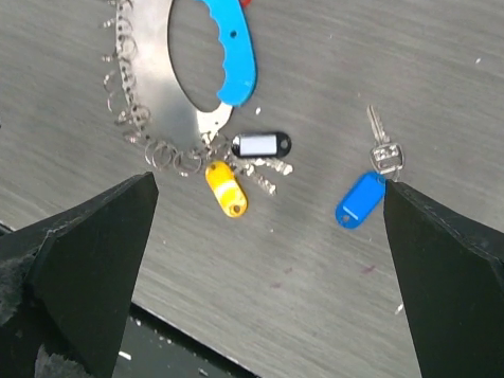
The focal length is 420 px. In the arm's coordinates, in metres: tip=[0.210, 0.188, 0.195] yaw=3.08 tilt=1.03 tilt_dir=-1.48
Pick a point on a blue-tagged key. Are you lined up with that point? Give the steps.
Blue-tagged key: pixel (354, 209)
Going straight down, the gripper lands at: (326, 195)
Error right in the picture ≈ 0.022 m
Error up in the picture ≈ -0.010 m
Picture right, in the arm's axes = (cos(yaw), sin(yaw)) = (cos(3.08), sin(3.08)) = (-0.998, 0.062)
Picture up, in the arm's axes = (-sin(yaw), cos(yaw)) = (-0.062, -0.998)
Move = error right × picture right + error up × picture up = 0.022 × (-0.998, 0.062) + (-0.010) × (-0.062, -0.998) = (-0.021, 0.011) m
New position = tip + move = (0.210, 0.188) + (-0.021, 0.011) = (0.189, 0.199) m
Distance to move = √((-0.021)² + 0.011²) = 0.024 m
Lined up (within 0.02 m)? 0.024 ≥ 0.02, so no
